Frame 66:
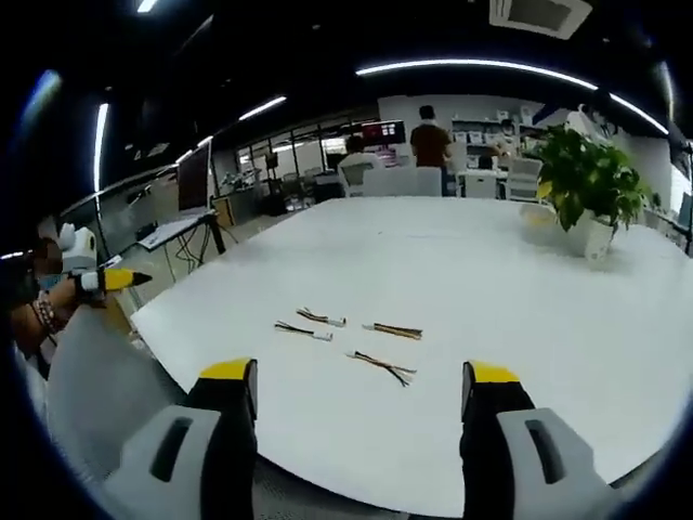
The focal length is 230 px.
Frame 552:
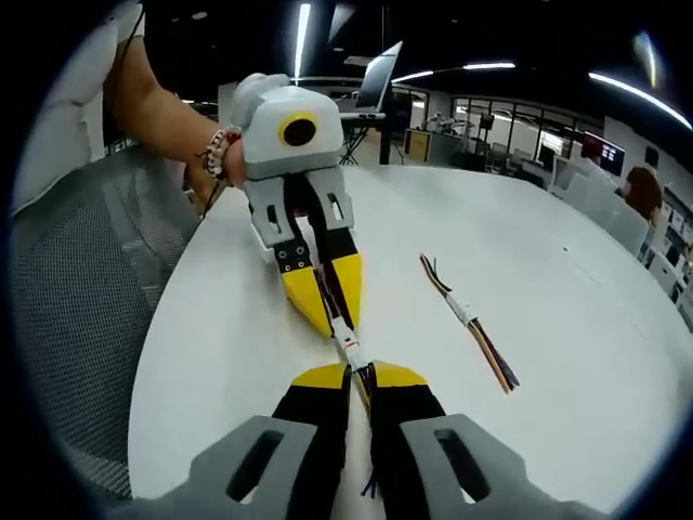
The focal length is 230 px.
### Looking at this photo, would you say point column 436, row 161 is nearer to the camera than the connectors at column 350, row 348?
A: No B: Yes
A

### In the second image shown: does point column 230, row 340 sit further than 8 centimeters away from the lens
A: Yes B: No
A

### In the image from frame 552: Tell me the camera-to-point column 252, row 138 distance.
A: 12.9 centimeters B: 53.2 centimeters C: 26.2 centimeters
A

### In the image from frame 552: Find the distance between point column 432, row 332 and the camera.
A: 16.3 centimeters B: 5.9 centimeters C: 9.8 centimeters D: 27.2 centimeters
A

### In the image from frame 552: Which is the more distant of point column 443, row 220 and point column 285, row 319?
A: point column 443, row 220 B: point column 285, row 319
A

